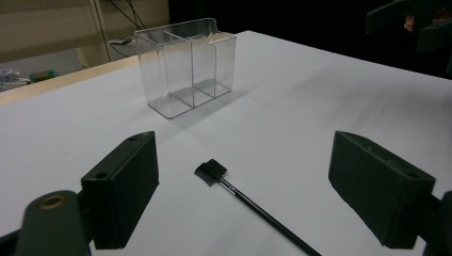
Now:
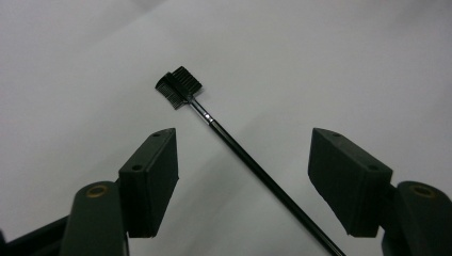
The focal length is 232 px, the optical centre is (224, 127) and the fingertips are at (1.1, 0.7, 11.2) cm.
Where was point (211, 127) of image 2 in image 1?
[237, 196]
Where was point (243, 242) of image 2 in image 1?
out of view
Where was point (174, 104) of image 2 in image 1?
[208, 182]
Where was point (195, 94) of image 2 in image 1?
[223, 175]
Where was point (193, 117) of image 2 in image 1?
[223, 191]
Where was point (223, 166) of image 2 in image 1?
[248, 223]
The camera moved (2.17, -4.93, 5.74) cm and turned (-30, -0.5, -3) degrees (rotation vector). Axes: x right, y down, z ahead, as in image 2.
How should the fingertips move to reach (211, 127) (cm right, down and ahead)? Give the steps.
Match in image 1: (237, 196)
Lens distortion: small
Corrected for the turn = (237, 196) rotated by (30, 0.5, 3) degrees = (239, 72)
Disparity in y = 72 - 127 = -55 px
Pixels from centre = 72 - 127 = -55 px
Depth = (focal length × move down - pixels from centre × move ahead) / disparity = (232 × (-4.93) - (-55) × 5.74) / (-55) = (-1143.76 - (-315.7)) / (-55) = -828.06 / (-55) = 15.1 cm
Right of the camera = (x - centre x) × depth / focal length = (211 - 224) × 15.1 / 232 = -0.8 cm
Down from the camera = (y - centre y) × depth / focal length = (127 - 127) × 15.1 / 232 = 0.0 cm
From the fingertips = (right, down, depth) - fingertips = (-0.8, 0.0, 15.1) - (1.1, 0.7, 11.2) = (-1.9, -0.7, 3.9) cm
Between the fingers? no
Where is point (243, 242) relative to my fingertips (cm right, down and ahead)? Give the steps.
Match in image 1: out of view, so can't triangulate
Depth by eye ≈ 12.8 cm
Right of the camera = (x - centre x) × depth / focal length = (243 - 224) × 12.8 / 232 = 1.0 cm
Down from the camera = (y - centre y) × depth / focal length = (242 - 127) × 12.8 / 232 = 6.3 cm
From the fingertips = (right, down, depth) - fingertips = (1.0, 6.3, 12.8) - (1.1, 0.7, 11.2) = (-0.1, 5.6, 1.6) cm
Between the fingers? no
